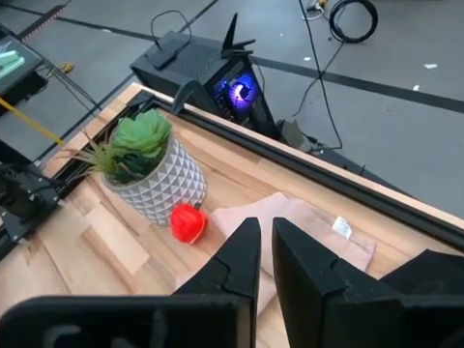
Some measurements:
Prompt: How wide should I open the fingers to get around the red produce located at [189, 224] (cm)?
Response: It's about 6.1 cm across.

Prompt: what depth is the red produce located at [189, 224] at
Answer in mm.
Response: About 486 mm from the camera.

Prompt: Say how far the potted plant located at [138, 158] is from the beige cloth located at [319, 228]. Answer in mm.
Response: About 269 mm apart.

